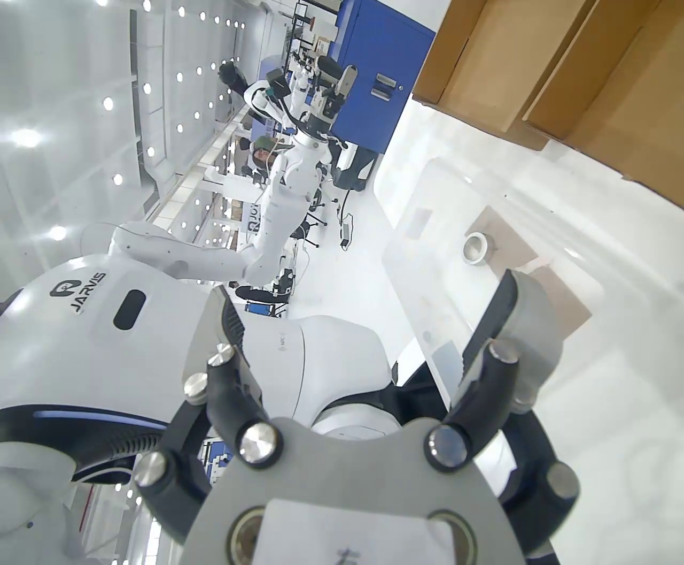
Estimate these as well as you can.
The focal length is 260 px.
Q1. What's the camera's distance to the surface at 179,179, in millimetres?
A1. about 4983 millimetres

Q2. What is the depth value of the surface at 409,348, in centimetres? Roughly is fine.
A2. about 110 centimetres

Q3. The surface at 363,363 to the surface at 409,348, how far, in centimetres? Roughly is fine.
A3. about 65 centimetres

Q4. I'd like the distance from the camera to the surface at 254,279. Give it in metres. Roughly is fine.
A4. about 0.74 metres

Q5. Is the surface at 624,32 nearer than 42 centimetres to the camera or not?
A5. yes

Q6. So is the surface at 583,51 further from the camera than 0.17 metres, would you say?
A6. yes

